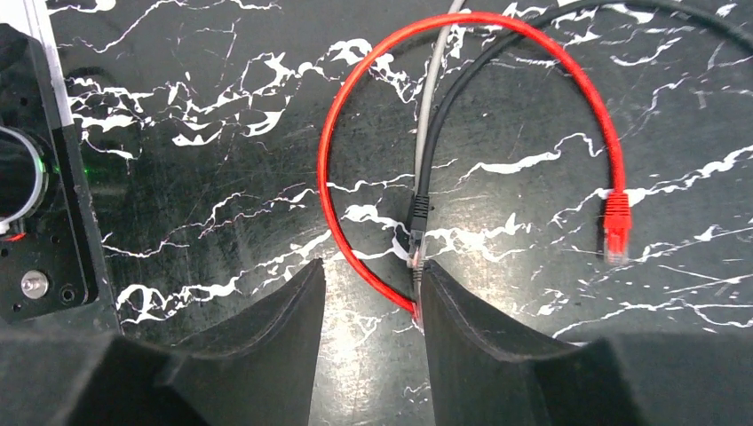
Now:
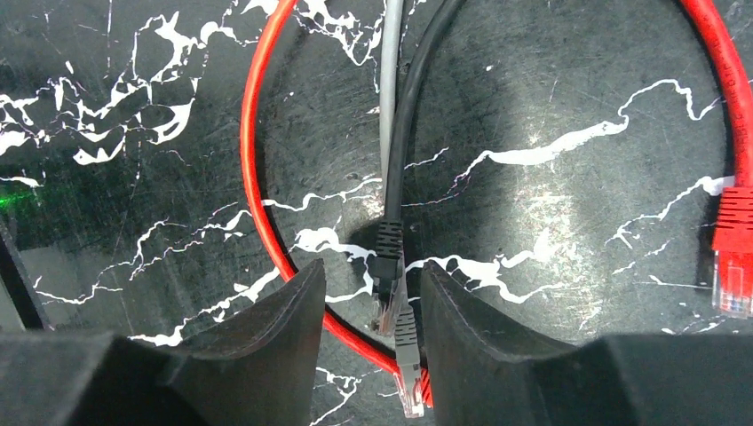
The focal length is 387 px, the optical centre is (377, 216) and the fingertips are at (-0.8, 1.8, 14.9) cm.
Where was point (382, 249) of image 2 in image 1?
[417, 212]
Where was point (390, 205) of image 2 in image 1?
[422, 186]
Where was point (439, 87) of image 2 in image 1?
[455, 122]
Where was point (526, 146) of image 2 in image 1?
[503, 162]
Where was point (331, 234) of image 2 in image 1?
[372, 210]
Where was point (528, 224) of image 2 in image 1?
[503, 209]
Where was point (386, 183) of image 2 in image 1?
[419, 174]
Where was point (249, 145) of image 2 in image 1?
[327, 142]
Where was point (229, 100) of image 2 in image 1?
[311, 113]
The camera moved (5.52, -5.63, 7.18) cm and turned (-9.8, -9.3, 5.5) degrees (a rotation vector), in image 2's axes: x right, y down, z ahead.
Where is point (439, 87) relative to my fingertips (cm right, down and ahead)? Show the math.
Same point in image 1: (455, 122)
Lens distortion: small
Without the rotation = (455, 122) rotated by (9.8, 9.3, -5.5) degrees = (516, 30)
Disparity in x = 516 - 439 = 77 px
Pixels from centre = 516 - 377 = 139 px
Depth = (focal length * move right - pixels from centre * move ahead) / disparity = (387 * 5.52 - 139 * 7.18) / 77 = (2136.24 - 998.02) / 77 = 1138.22 / 77 = 14.8 cm
Right of the camera = (x - centre x) * depth / focal length = (439 - 377) * 14.8 / 387 = 2.4 cm
Down from the camera = (y - centre y) * depth / focal length = (87 - 216) * 14.8 / 387 = -4.9 cm
From the fingertips = (right, down, depth) - fingertips = (2.4, -4.9, 14.8) - (-0.8, 1.8, 14.9) = (3.2, -6.7, -0.1) cm
Between the fingers? no
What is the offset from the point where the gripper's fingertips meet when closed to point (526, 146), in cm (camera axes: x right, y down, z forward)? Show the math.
Same point in image 1: (503, 162)
Lens distortion: small
Without the rotation = (503, 162) rotated by (9.8, 9.3, -5.5) degrees = (575, 69)
Disparity in y = 69 - 146 = -77 px
Pixels from centre = 69 - 216 = -147 px
Depth = (focal length * move down - pixels from centre * move ahead) / disparity = (387 * (-5.63) - (-147) * 7.18) / (-77) = (-2178.81 - (-1055.46)) / (-77) = -1123.35 / (-77) = 14.6 cm
Right of the camera = (x - centre x) * depth / focal length = (526 - 377) * 14.6 / 387 = 5.6 cm
Down from the camera = (y - centre y) * depth / focal length = (146 - 216) * 14.6 / 387 = -2.6 cm
From the fingertips = (right, down, depth) - fingertips = (5.6, -2.6, 14.6) - (-0.8, 1.8, 14.9) = (6.4, -4.4, -0.3) cm
Between the fingers? no
